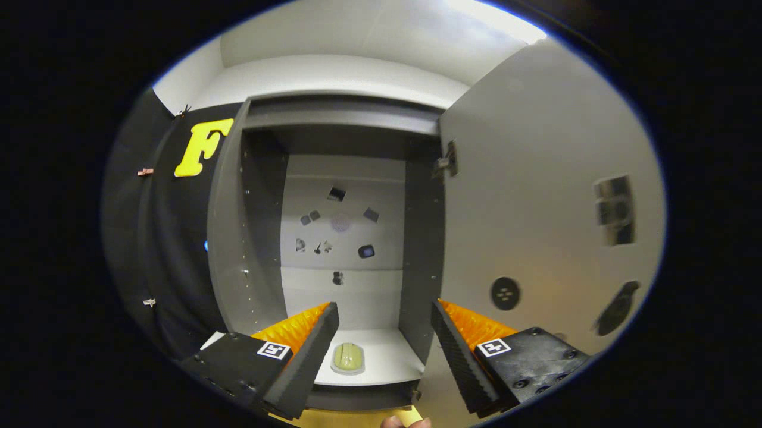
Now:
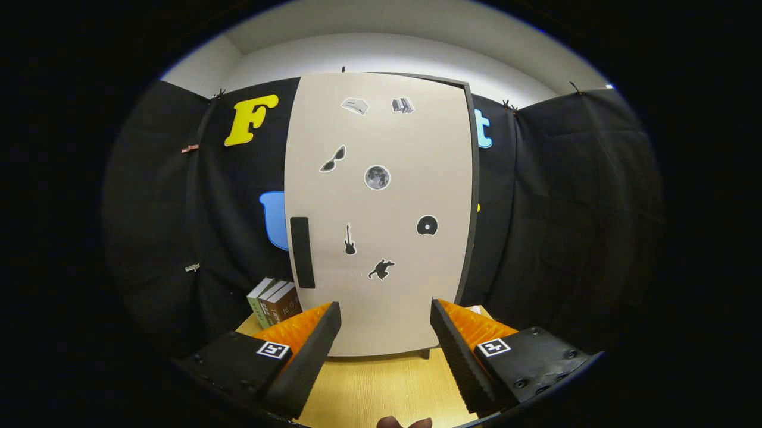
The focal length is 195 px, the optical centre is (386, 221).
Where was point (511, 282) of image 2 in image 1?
hidden
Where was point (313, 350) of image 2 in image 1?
on the gripper
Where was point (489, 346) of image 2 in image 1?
on the gripper
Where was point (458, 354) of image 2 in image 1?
on the gripper
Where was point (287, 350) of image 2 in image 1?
on the gripper
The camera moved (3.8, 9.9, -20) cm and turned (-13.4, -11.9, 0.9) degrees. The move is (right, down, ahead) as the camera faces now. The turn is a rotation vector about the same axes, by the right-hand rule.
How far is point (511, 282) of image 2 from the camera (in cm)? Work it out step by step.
In image 1: hidden, so can't triangulate
Estimated depth ~ 85.4 cm
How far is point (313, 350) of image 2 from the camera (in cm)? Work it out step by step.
In image 1: it moves with the camera, so can't triangulate
Estimated depth ~ 7.6 cm
